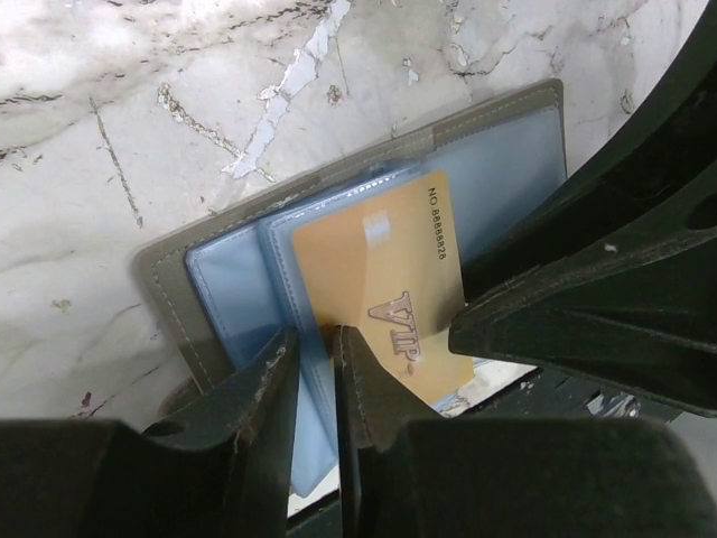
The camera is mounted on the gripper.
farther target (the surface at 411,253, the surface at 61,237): surface at 411,253
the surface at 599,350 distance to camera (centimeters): 15
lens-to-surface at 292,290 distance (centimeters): 14
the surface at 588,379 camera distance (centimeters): 15
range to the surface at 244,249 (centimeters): 14
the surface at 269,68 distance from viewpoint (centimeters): 13
